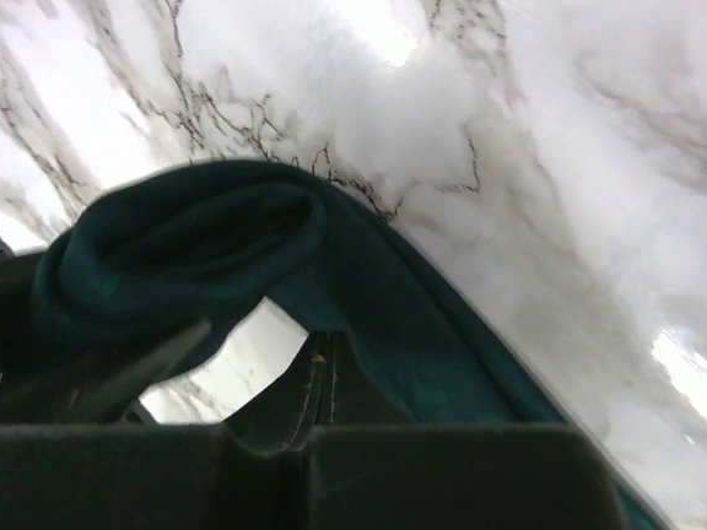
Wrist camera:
**Less than 7.3 cm between the lens and point (561, 96)? Reply YES or NO.**
NO

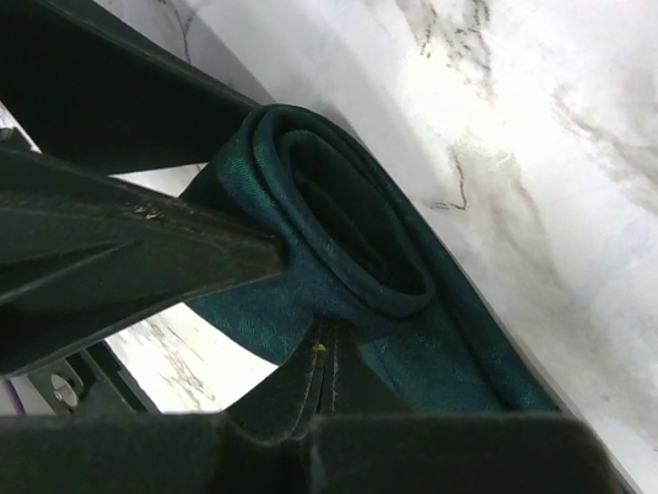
**Less than 20 cm between the lens and point (244, 263)? Reply YES or NO.**
YES

